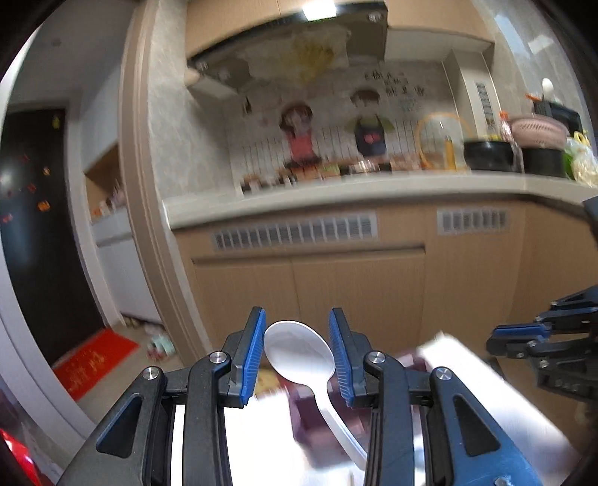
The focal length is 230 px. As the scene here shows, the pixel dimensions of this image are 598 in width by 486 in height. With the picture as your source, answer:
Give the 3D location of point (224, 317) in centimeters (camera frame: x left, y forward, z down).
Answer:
(32.9, 96.3, 27.8)

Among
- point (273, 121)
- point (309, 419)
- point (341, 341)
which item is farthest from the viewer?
point (273, 121)

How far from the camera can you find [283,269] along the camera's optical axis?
0.797 meters

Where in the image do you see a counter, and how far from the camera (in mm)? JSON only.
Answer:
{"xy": [336, 194], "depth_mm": 641}

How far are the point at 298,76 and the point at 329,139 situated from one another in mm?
394

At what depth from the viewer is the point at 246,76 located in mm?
985

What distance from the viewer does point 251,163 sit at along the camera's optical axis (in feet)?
4.274

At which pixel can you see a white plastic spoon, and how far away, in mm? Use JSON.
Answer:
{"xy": [299, 355], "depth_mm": 138}

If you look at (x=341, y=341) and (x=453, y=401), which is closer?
(x=453, y=401)

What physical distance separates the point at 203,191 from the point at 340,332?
1166mm

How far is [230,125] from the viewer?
125.0 cm

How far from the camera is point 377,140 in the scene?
1.063 meters

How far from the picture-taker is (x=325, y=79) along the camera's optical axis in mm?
1013

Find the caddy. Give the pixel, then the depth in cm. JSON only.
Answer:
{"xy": [310, 408], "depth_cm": 24.5}

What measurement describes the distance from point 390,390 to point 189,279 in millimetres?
1031

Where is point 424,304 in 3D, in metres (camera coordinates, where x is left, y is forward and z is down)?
(-0.435, 0.695, 0.173)

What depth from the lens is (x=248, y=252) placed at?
815 mm

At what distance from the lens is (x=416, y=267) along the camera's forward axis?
0.665 m

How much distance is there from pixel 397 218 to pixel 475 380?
0.493 m

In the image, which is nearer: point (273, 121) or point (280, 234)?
point (280, 234)
